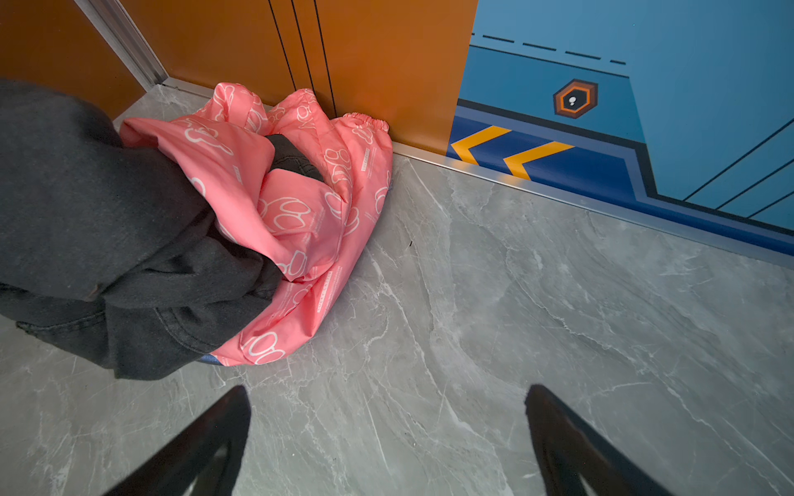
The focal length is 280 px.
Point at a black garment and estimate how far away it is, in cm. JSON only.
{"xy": [125, 280], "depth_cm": 16.4}
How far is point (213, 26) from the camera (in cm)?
44.3
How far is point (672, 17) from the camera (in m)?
0.25
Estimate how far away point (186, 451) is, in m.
0.07
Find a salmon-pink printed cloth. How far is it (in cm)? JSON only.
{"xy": [304, 221], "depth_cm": 24.1}
